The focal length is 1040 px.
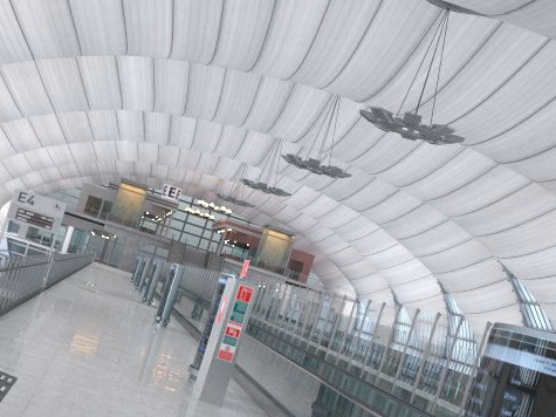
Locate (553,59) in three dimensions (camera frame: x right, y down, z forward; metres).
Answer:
(10.62, -5.75, 41.76)

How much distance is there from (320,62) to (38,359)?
110 feet

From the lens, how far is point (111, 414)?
10.9 metres

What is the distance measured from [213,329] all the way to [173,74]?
150 feet

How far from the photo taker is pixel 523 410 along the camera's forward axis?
447 cm

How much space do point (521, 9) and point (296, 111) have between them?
3124 cm

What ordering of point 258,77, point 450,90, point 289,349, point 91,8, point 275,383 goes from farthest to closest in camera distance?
1. point 258,77
2. point 450,90
3. point 91,8
4. point 289,349
5. point 275,383

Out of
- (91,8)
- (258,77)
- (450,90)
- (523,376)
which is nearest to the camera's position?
(523,376)

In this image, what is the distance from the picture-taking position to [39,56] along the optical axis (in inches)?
1836

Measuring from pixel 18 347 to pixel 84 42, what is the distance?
3276 cm

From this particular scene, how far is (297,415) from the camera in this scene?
14162 mm

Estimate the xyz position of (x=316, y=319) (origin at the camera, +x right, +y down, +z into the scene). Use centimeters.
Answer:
(82, 237, 2226)

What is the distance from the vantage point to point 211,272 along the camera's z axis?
47124 millimetres

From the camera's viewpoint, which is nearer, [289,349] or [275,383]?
[275,383]

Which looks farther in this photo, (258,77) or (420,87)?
(258,77)

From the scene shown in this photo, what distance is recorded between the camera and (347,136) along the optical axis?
6341 cm

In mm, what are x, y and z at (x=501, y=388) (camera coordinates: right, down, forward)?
(988, 799, 4658)

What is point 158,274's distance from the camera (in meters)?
42.4

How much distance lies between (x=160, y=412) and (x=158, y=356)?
7.60 m

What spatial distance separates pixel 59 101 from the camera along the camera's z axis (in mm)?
62408

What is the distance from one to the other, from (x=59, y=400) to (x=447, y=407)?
5.12 meters

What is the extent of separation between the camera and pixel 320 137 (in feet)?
212

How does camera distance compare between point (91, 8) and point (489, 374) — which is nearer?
point (489, 374)
